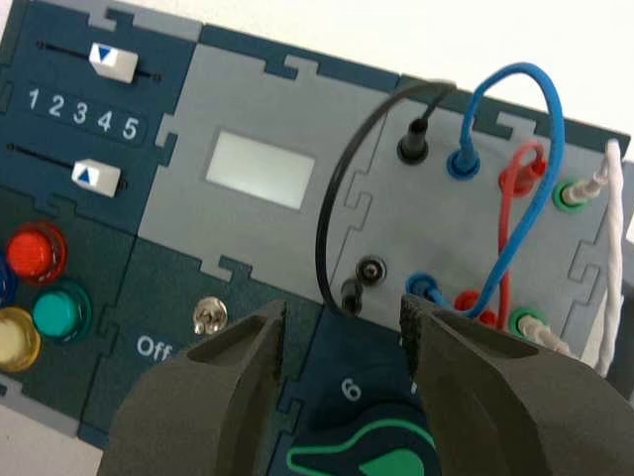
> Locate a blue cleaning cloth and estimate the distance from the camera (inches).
can't see any blue cleaning cloth
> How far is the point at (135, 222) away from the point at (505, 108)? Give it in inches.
7.1 in
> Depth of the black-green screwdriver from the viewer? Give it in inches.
not visible
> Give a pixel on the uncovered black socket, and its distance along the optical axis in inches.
(370, 268), 7.4 in
